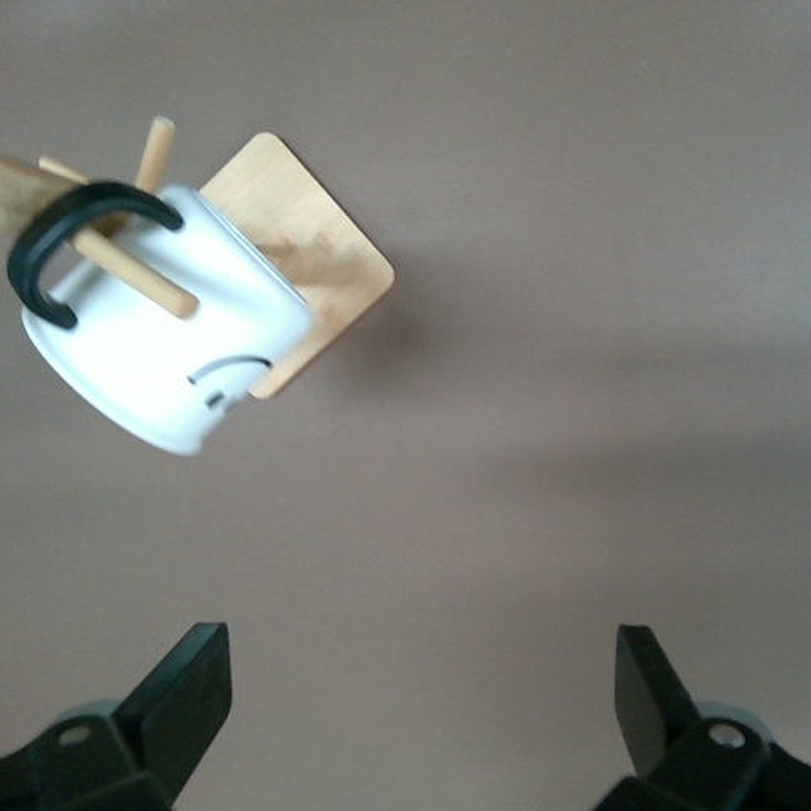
The distance from the gripper fingertips to the handle at (78, 206) is what, in inches? Round it. Write numbers in words.
Answer:
Eight inches
What do the fingertips have to move, sideways, up/down and forward/back, to reach the cup at (161, 372), in inches? Round it. Write numbers in words.
Answer:
Left by four inches, up by three inches and forward by four inches
